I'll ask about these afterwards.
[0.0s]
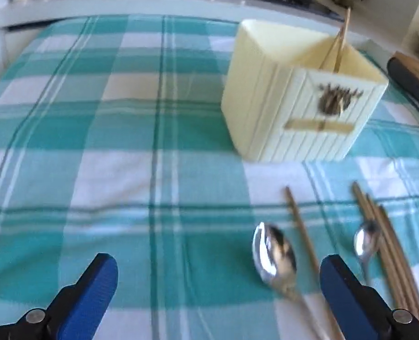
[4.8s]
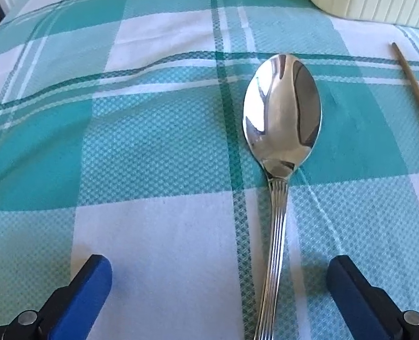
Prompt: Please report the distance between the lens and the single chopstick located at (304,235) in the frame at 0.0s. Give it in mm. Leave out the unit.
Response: 260

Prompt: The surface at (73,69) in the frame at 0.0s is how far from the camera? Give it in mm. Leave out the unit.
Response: 405

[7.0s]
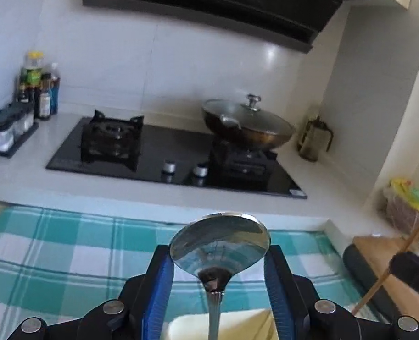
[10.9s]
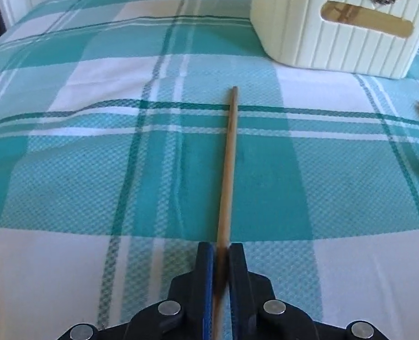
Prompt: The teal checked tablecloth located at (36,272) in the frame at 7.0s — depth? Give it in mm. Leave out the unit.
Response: 432

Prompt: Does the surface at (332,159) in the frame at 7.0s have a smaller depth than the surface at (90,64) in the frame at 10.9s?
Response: No.

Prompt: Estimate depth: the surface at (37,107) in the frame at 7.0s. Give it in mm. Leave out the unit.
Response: 879

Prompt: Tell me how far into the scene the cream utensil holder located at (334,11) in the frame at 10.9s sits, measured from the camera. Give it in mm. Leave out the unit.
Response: 180

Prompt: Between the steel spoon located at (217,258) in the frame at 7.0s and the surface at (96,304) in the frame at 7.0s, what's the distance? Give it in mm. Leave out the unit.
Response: 413

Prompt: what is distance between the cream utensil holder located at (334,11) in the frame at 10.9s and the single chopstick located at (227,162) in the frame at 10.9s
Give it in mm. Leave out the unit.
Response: 150

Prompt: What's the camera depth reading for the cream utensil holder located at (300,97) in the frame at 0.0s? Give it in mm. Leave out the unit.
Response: 253

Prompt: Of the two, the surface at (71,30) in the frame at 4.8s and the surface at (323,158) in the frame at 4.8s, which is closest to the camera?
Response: surface at (323,158) in the frame at 4.8s

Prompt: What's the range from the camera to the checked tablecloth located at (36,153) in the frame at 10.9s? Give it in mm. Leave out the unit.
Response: 161

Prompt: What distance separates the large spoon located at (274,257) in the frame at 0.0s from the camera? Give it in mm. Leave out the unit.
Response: 221

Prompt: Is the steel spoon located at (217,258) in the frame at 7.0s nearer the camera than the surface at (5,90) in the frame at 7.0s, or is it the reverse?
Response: steel spoon located at (217,258) in the frame at 7.0s

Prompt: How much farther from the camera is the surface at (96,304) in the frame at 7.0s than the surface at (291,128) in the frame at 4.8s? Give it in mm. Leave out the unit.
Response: 284

